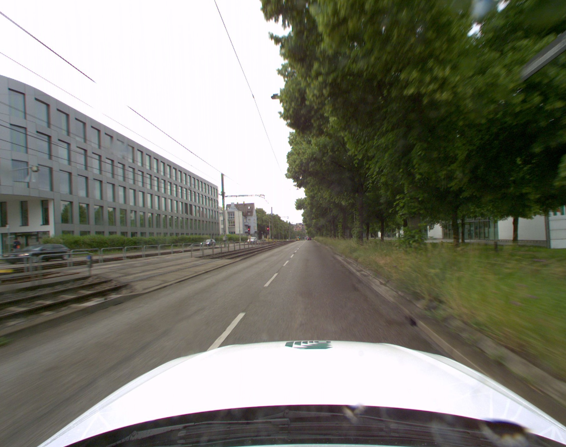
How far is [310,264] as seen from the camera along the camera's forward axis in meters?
14.4

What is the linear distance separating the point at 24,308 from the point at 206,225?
75227 mm

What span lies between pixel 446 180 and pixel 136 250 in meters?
37.1

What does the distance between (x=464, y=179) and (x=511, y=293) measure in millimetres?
10035

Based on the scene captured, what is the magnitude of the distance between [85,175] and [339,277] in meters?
40.5

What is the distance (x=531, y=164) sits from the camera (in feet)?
30.7

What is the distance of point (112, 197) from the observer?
43.8 meters

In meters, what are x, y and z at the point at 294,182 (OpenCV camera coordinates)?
(0.76, -2.49, 17.41)

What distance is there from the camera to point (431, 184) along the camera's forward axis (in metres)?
17.1

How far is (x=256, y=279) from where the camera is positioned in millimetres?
9745

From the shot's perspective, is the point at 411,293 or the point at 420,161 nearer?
the point at 411,293

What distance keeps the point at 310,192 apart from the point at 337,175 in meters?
11.5

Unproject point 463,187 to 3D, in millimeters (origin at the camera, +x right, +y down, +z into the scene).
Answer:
(8784, -1713, 12965)

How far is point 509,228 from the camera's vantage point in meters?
39.0

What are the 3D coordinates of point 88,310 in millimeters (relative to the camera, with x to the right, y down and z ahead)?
(-3916, 1761, 5928)

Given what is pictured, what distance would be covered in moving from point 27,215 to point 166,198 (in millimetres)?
25895

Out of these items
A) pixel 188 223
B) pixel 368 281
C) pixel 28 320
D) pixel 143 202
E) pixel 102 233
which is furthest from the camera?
pixel 188 223

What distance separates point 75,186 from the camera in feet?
121

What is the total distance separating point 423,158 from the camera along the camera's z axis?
793 cm

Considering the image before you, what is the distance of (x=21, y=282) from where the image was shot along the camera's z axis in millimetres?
10321

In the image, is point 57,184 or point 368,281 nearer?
point 368,281

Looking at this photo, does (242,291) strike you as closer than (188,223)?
Yes

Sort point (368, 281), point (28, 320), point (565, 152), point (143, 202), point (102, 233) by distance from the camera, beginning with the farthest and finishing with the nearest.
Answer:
point (143, 202)
point (102, 233)
point (368, 281)
point (565, 152)
point (28, 320)
